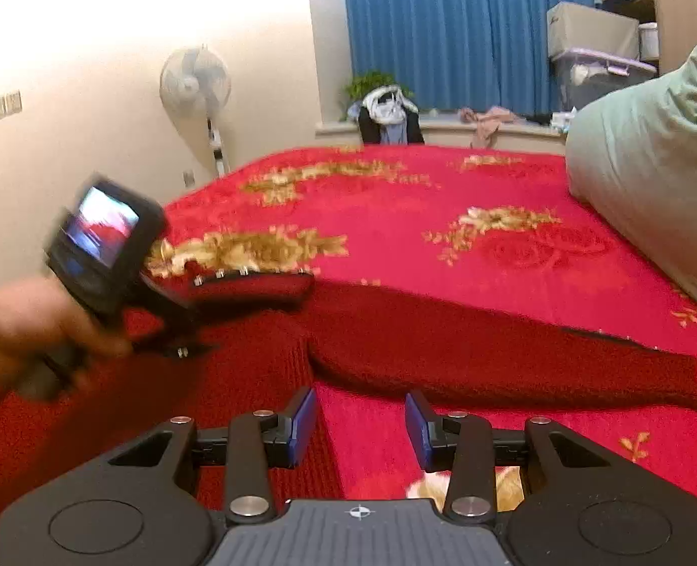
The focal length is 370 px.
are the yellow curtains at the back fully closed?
The curtains at the back are blue, not yellow.
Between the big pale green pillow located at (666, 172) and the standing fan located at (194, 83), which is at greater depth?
The standing fan.
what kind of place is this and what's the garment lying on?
It looks like a bedroom, with the garment lying on a bright red floral bed cover.
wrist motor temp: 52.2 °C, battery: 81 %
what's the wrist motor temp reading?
The wrist motor temp reads 52.2 °C.
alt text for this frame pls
Gripper view of a dark red knit garment laid out on a floral cover, with a blurry hand holding a device with a screen at left.
